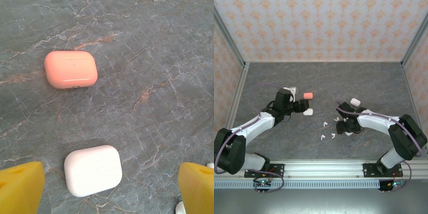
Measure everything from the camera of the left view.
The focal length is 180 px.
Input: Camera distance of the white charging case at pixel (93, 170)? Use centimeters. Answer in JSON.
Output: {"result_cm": 17.8}
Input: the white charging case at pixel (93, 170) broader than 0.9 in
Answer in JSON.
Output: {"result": true}
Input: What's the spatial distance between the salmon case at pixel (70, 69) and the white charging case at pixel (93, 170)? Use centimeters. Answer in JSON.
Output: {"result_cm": 11.1}
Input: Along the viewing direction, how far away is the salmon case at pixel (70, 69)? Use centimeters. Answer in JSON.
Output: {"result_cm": 20.3}
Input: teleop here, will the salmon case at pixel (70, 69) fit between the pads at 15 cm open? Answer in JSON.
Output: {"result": true}
